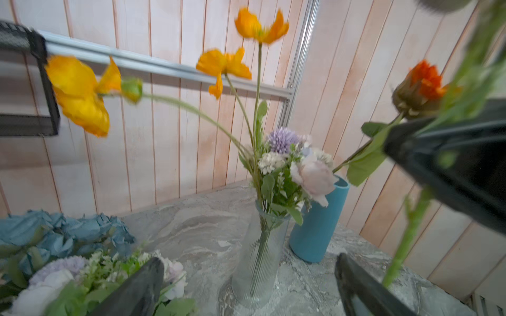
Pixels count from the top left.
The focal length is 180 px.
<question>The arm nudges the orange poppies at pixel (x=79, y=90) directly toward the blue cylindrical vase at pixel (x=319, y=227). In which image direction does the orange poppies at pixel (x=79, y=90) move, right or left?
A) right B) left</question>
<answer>A) right</answer>
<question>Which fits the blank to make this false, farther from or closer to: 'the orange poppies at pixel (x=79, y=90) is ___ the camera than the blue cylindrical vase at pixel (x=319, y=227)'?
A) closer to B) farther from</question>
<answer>B) farther from</answer>
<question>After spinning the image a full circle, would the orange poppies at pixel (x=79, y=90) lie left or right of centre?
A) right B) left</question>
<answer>B) left</answer>
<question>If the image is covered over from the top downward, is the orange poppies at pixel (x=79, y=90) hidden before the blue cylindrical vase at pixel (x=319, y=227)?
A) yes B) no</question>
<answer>A) yes</answer>
